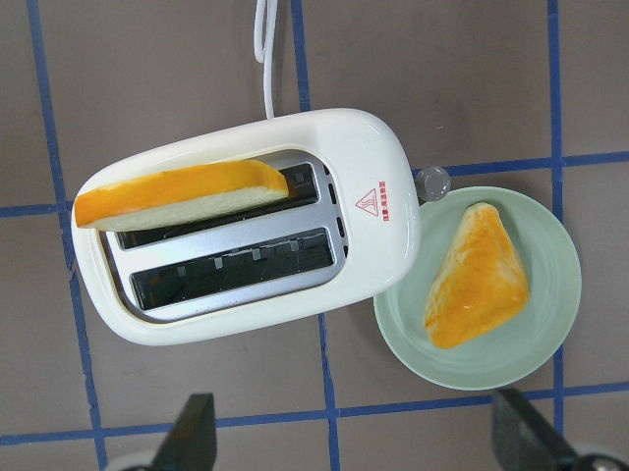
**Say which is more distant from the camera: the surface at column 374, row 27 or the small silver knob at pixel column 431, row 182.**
the surface at column 374, row 27

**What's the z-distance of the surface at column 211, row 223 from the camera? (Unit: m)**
approx. 0.294 meters

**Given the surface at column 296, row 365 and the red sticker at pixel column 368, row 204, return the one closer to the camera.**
the red sticker at pixel column 368, row 204

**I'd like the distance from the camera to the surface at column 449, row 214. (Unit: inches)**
approx. 17.3 inches

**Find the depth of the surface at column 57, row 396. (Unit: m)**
approx. 0.473 meters

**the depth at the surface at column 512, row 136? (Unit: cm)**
approx. 43.8 centimeters

